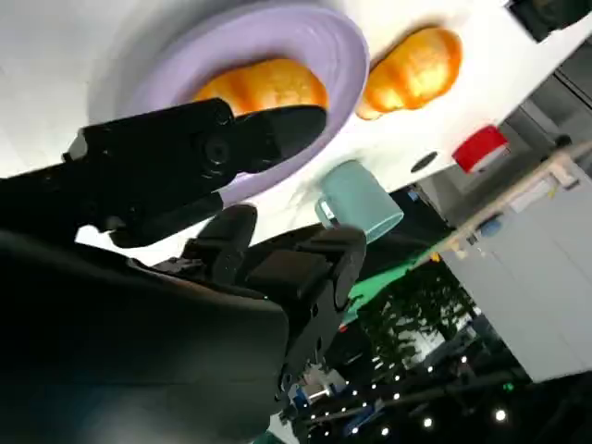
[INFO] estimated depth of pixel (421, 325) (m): 4.07
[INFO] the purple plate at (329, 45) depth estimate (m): 0.26
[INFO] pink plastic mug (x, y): Can't see any pink plastic mug
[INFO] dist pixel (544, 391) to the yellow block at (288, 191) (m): Not in frame
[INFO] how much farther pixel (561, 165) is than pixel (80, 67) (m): 1.67
